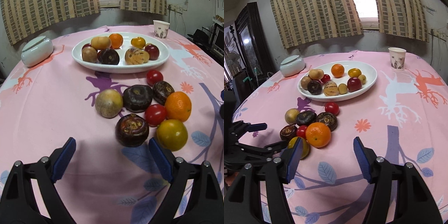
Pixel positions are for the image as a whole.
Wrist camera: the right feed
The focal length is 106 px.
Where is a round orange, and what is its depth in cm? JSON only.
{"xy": [318, 134], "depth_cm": 17.2}
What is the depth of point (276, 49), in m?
1.19
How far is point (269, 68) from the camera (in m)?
1.28
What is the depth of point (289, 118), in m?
0.24
